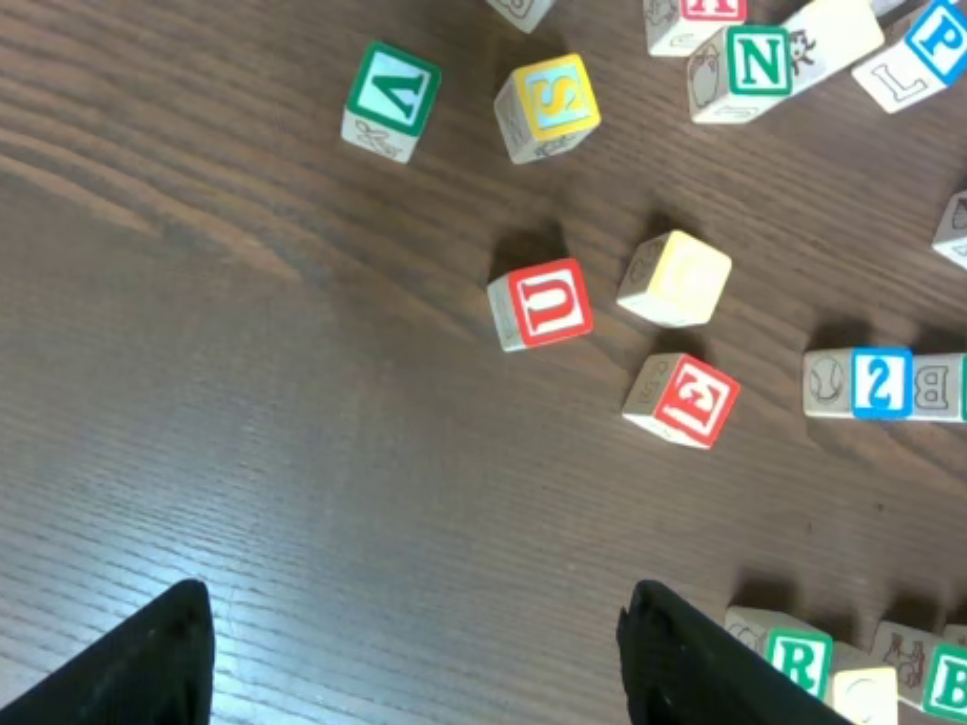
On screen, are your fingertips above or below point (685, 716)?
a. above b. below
a. above
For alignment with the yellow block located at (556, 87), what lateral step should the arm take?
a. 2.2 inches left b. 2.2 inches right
b. 2.2 inches right
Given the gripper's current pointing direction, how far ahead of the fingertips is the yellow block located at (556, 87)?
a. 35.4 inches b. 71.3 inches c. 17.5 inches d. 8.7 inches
d. 8.7 inches
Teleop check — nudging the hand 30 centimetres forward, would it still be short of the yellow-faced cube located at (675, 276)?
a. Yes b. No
b. No
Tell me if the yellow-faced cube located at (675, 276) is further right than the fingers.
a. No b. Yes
b. Yes
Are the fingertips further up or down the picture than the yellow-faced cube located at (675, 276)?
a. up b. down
b. down
